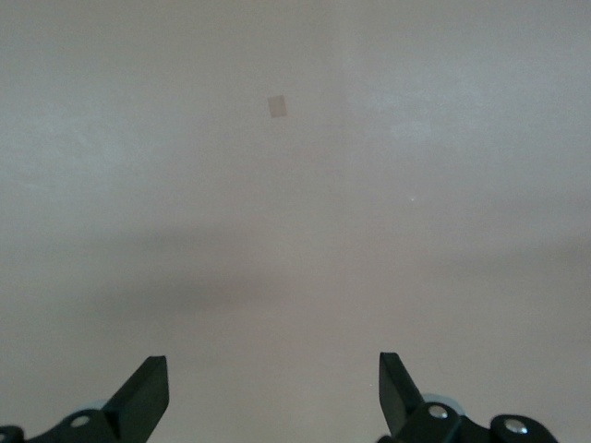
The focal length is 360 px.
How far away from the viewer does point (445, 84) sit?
498 millimetres

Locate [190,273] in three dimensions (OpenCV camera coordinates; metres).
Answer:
(-0.166, 0.074, 0.552)

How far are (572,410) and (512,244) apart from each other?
32.2 cm

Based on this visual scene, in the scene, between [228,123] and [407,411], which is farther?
[228,123]

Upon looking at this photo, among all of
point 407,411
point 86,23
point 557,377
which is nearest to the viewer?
point 407,411

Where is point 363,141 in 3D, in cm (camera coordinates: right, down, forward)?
(9.3, -12.0, 51.3)

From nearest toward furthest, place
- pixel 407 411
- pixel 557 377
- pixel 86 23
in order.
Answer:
pixel 407 411, pixel 86 23, pixel 557 377

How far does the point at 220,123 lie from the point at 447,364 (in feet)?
1.714

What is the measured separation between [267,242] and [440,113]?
312mm

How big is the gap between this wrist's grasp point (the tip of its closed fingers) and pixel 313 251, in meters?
0.384

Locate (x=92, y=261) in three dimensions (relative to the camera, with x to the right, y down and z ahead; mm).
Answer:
(-316, 56, 546)

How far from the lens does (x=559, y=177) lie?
52.4 cm

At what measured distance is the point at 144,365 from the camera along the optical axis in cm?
13.9

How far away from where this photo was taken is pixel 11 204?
20.79 inches

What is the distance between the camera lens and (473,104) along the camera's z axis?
0.504 meters

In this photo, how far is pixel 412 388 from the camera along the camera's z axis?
119 mm

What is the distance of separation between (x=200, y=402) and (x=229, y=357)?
0.099 m

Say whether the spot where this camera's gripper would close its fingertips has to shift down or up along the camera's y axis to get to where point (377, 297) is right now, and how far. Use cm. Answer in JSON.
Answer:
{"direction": "down", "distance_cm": 5.1}

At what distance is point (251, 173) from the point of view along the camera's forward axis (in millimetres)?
522

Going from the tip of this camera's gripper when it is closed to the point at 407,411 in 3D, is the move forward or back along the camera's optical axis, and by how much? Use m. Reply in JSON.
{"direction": "back", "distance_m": 0.052}

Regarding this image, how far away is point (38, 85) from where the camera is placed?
0.496 m

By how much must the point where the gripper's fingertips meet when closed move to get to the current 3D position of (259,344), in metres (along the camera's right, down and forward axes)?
(-0.052, 0.130, 0.412)

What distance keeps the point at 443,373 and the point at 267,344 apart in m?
0.296

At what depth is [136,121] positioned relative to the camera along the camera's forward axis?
1.662ft

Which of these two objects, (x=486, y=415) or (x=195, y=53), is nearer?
(x=195, y=53)

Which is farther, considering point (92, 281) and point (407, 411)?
point (92, 281)

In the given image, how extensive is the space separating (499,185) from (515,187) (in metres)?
0.026
